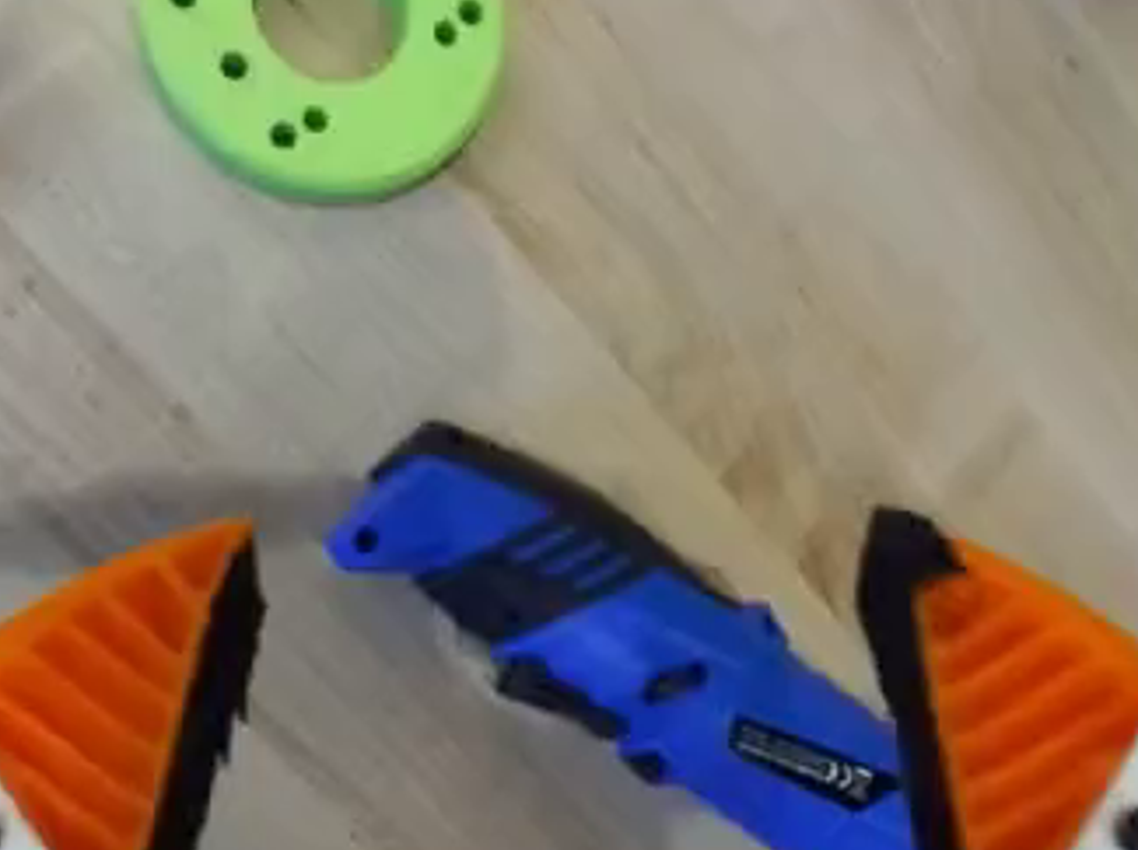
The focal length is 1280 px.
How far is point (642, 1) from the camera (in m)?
0.351
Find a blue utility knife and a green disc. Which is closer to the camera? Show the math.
Blue utility knife: pixel (632, 673), depth ≈ 28.6 cm
Green disc: pixel (316, 40), depth ≈ 32.1 cm
Depths: 28.6 < 32.1
Closer: blue utility knife
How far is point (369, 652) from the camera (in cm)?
33.0
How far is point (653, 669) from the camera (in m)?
0.285
